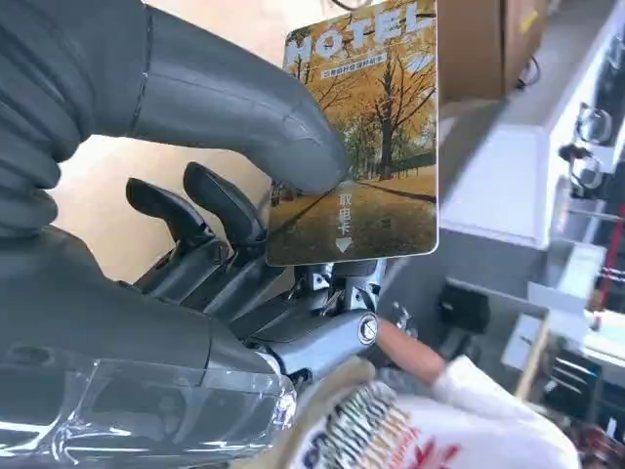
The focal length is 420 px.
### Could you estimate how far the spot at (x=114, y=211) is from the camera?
Along the camera's viewing axis, the spot at (x=114, y=211) is 0.384 m out.

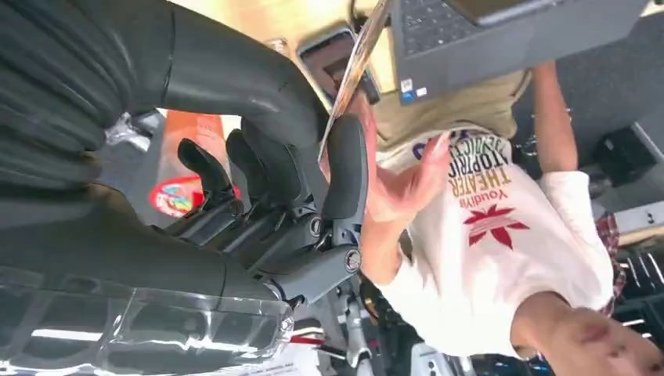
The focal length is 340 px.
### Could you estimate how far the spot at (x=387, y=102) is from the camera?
Along the camera's viewing axis, the spot at (x=387, y=102) is 0.771 m out.

